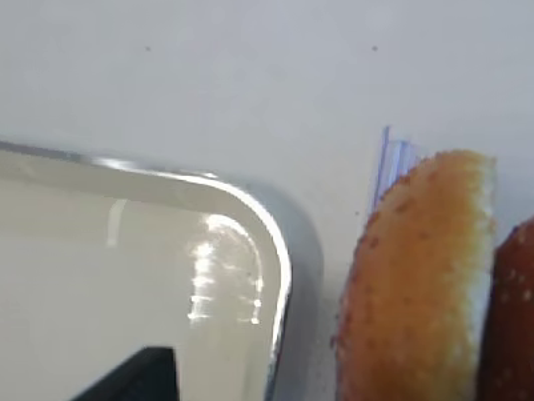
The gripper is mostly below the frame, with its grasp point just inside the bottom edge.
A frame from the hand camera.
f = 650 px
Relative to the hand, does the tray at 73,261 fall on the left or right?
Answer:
Left
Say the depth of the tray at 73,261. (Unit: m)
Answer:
0.207 m
